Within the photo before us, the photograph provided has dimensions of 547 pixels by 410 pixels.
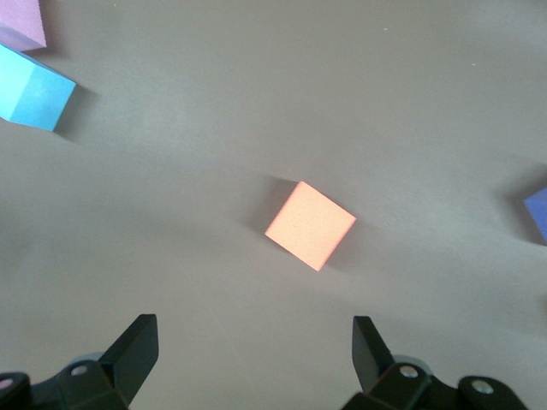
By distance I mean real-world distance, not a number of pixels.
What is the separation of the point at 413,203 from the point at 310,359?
21.0 cm

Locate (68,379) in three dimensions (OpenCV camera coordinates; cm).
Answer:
(-6.3, 5.3, 10.0)

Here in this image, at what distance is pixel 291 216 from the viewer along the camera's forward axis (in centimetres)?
30.3

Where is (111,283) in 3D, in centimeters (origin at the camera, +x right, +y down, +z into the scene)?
(-18.6, 9.1, 38.0)

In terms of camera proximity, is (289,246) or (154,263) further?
(154,263)

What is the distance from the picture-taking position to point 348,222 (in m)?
0.301

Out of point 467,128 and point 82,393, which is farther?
point 467,128

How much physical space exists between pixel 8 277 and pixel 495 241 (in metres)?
0.554

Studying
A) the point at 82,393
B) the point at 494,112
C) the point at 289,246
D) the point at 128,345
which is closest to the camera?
the point at 82,393

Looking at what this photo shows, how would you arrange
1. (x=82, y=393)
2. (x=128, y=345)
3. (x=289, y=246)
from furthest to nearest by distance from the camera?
1. (x=289, y=246)
2. (x=128, y=345)
3. (x=82, y=393)

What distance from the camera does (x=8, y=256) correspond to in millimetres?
385

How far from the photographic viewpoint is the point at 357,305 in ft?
1.205

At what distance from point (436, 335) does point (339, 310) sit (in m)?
0.111

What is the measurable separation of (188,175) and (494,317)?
0.373m

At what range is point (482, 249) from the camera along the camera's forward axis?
0.358 meters

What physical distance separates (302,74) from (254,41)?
2.48 inches

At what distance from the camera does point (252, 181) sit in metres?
0.365

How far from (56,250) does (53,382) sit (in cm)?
33.2

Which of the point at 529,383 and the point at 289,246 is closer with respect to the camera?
the point at 289,246

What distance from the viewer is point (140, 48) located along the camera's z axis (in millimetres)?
363

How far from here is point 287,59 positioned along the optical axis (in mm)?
356

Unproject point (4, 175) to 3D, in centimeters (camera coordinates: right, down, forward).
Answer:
(-30.8, -3.4, 38.0)

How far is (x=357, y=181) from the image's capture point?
1.181 ft
